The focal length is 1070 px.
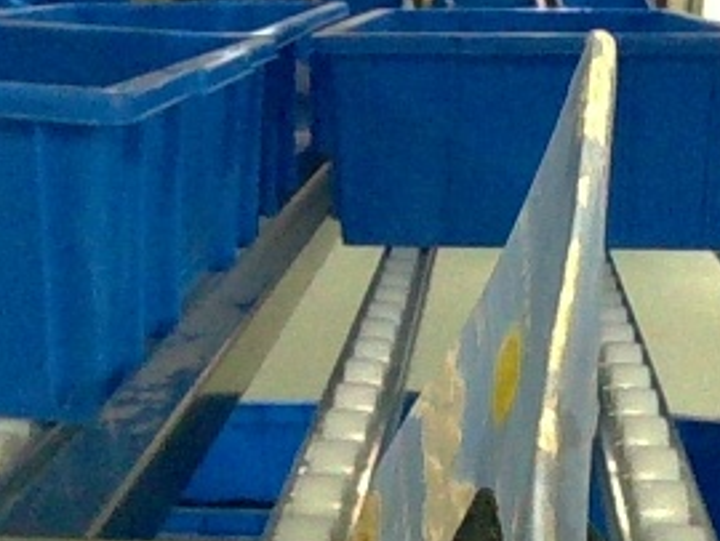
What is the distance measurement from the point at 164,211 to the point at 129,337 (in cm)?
7.3

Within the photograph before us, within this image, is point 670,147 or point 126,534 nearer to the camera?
point 126,534

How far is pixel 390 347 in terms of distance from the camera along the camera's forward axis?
2.317 feet

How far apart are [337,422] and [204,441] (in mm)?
70

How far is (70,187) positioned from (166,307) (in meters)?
0.121

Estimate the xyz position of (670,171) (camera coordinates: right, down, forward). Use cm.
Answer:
(23.8, -7.6, 80.6)

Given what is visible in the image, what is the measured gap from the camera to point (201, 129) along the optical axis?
63.7cm

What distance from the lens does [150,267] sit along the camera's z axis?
58.6 cm

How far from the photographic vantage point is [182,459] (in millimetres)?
534

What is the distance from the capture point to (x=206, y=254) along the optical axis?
70.1cm

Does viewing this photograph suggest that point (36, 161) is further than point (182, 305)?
No

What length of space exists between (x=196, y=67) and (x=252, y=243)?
0.214 m

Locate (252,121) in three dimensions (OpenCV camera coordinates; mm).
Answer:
(-75, -104, 753)

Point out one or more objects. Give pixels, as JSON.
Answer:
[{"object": "bag", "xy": [532, 409]}]

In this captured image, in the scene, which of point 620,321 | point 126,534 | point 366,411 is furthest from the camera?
point 620,321

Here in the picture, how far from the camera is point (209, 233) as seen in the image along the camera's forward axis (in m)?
0.695

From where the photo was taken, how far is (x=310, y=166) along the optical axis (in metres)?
0.897

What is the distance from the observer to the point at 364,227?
83.5 cm
